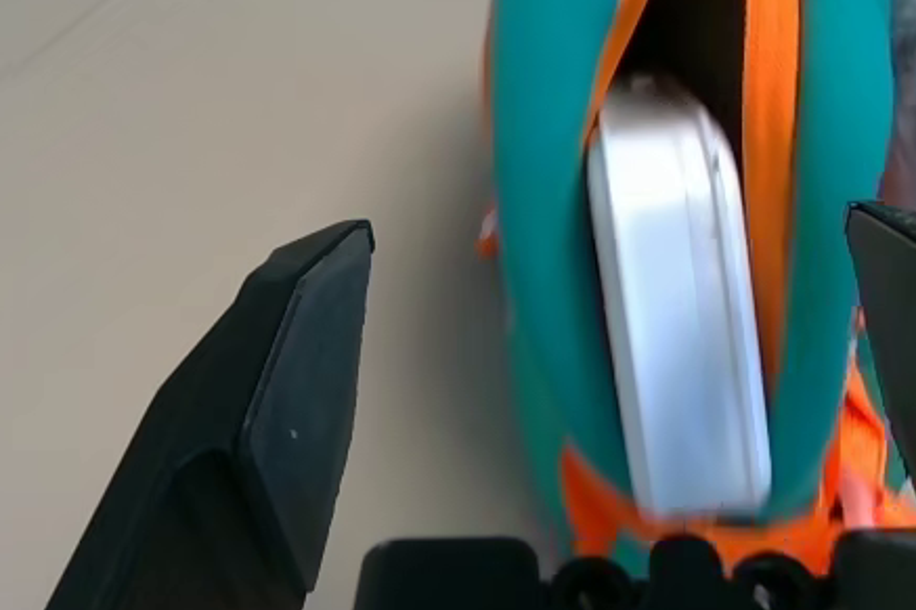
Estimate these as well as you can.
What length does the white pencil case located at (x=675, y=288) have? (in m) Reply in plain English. The overall length of the white pencil case located at (x=675, y=288) works out to 0.096 meters.
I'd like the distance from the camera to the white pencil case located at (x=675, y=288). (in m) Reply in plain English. Measured from the camera, the white pencil case located at (x=675, y=288) is 0.163 meters away.
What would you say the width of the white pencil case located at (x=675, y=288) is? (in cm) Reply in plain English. The span of the white pencil case located at (x=675, y=288) from edge to edge is 2.9 centimeters.
